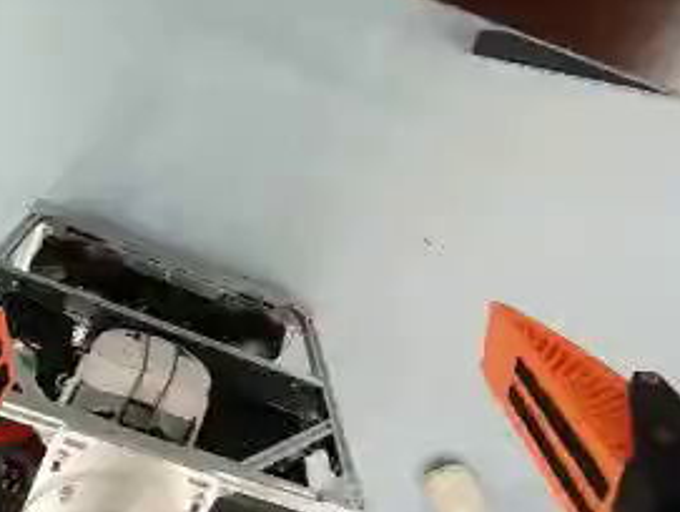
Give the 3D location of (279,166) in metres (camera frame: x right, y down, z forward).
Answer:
(-0.103, -0.154, 1.012)

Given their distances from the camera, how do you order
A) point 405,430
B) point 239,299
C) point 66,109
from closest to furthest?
point 66,109
point 239,299
point 405,430

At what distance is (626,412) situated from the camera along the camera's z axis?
0.142 metres

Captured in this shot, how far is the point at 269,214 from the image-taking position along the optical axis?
104.7 cm

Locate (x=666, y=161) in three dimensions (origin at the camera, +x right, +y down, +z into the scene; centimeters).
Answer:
(56.5, -17.1, 113.7)

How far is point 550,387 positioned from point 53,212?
0.992 metres

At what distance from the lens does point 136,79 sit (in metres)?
0.907

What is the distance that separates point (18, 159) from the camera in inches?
36.57

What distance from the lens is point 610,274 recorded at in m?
1.223

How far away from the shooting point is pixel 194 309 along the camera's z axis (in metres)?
1.069

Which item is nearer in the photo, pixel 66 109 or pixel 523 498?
pixel 66 109

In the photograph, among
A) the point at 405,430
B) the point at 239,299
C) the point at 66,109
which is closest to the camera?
the point at 66,109

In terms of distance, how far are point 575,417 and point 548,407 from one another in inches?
0.48

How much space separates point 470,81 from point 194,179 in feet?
1.596

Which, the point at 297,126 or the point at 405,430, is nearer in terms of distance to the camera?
the point at 297,126

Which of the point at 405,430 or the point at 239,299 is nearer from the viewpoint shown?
the point at 239,299

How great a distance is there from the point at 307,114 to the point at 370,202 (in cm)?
19.6

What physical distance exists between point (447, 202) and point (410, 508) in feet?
2.334

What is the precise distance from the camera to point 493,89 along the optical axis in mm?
1020

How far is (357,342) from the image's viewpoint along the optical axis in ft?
3.940

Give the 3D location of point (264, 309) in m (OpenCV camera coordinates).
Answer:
(-0.139, 0.096, 1.094)

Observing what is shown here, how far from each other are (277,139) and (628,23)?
713 mm

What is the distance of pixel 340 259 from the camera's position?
3.648 ft
